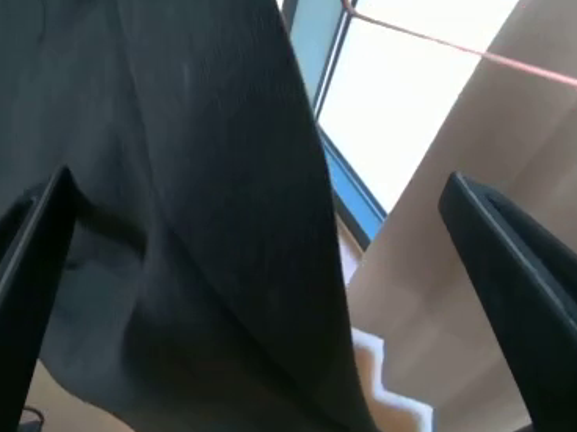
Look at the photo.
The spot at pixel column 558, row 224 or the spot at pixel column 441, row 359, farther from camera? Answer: the spot at pixel column 441, row 359
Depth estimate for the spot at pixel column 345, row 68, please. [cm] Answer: 145.6 cm
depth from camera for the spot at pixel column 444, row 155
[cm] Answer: 83.3 cm
